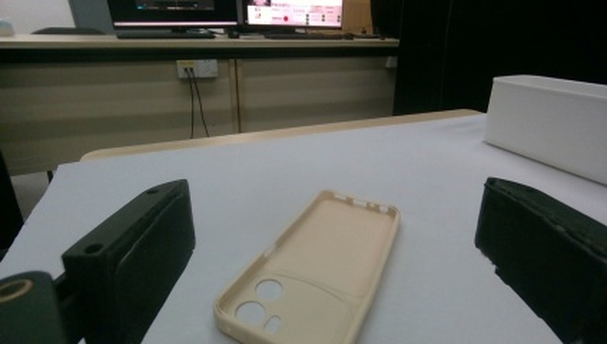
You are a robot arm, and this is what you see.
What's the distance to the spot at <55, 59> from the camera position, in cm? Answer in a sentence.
The camera is 101.5 cm from the spot at <55, 59>.

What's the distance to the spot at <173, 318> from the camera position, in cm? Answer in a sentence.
The camera is 18.8 cm from the spot at <173, 318>.

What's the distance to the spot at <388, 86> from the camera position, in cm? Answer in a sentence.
The camera is 188.1 cm from the spot at <388, 86>.

